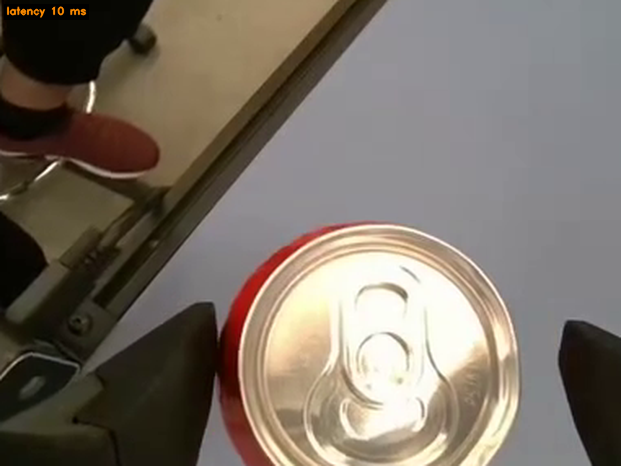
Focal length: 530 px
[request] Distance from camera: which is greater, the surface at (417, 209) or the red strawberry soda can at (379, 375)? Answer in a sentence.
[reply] Of the surface at (417, 209) and the red strawberry soda can at (379, 375), the one sitting further away is the surface at (417, 209).
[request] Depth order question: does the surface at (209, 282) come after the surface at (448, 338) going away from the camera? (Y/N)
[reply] Y
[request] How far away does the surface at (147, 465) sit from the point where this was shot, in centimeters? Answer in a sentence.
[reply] The picture puts the surface at (147, 465) at a depth of 6.8 cm.
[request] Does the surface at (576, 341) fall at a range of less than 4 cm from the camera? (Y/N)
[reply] N
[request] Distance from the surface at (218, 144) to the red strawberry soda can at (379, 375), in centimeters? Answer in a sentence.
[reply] distance from the red strawberry soda can at (379, 375) to the surface at (218, 144) is roughly 19.3 cm
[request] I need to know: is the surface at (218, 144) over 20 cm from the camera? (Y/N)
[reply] Y
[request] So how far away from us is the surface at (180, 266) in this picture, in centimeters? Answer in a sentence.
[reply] The surface at (180, 266) has a depth from the camera of 24.1 cm.
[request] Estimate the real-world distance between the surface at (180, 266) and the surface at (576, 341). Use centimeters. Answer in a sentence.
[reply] The straight-line distance between the surface at (180, 266) and the surface at (576, 341) is 18.1 cm.
